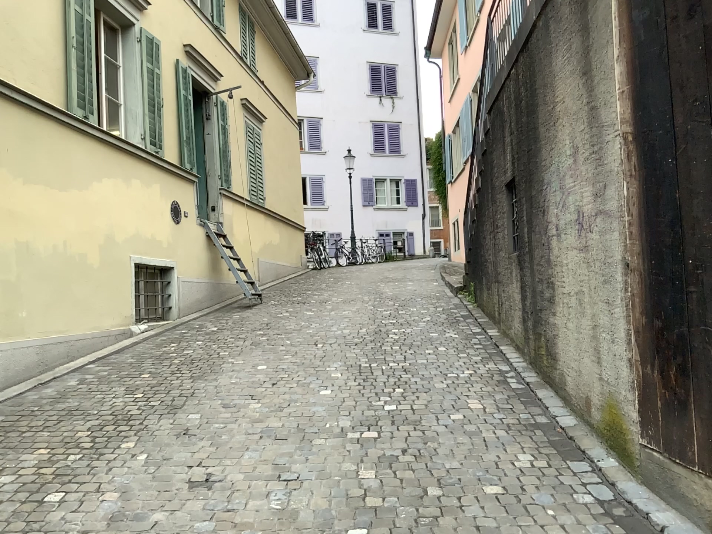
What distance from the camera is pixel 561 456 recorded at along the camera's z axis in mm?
3500

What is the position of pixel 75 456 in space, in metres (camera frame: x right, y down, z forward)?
(-1.69, 1.16, 3.62)

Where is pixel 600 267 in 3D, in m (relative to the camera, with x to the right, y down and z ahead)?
(1.44, 0.00, 3.40)

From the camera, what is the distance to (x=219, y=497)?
3.06 meters

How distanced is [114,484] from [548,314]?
128 inches

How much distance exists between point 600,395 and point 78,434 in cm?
340

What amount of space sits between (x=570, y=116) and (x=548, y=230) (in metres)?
0.96

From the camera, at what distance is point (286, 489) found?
3.14m

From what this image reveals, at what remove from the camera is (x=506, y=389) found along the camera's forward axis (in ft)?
15.8

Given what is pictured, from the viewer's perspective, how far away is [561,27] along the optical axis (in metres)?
3.98

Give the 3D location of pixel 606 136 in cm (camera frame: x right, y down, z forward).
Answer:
(141, -72, 326)

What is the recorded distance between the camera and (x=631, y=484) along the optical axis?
3.06 meters

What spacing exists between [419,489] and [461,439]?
75 cm

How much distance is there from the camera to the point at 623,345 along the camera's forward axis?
10.4ft

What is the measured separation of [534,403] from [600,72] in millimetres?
2412

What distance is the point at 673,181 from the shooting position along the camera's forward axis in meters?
2.65

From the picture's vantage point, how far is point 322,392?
15.9ft
